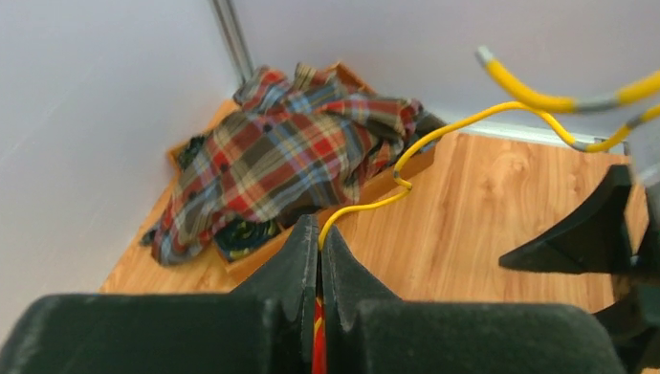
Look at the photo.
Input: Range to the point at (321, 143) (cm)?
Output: approx. 49.9 cm
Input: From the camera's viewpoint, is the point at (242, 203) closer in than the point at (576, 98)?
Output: yes
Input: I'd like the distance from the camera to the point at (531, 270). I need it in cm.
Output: approx. 33.7 cm
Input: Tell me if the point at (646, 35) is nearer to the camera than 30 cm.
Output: no
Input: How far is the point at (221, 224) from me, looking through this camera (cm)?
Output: approx. 52.3 cm
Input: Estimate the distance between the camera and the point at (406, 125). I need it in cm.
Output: approx. 56.7 cm
